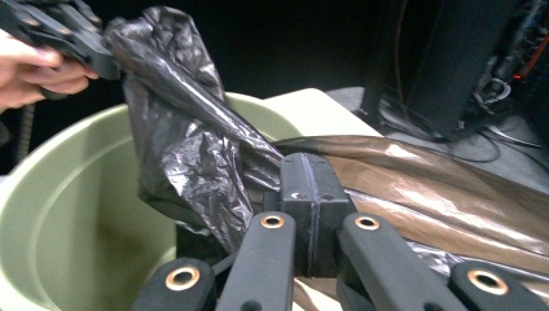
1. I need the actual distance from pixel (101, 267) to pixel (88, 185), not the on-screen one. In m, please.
0.079 m
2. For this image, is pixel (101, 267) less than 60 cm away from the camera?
yes
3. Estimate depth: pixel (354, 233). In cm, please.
Around 6.7 cm.
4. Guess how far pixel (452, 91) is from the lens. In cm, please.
I'd say 142.2 cm.
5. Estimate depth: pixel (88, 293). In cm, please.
Estimated at 23.7 cm.
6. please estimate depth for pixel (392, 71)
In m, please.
The camera is 1.567 m from pixel (392, 71).
